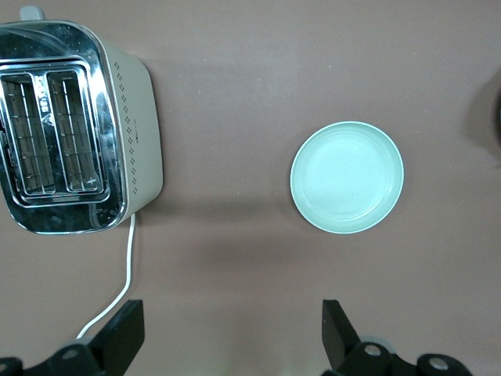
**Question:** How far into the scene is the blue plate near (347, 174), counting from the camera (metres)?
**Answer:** approx. 0.543 metres

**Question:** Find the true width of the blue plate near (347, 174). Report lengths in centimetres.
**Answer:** approx. 19.9 centimetres

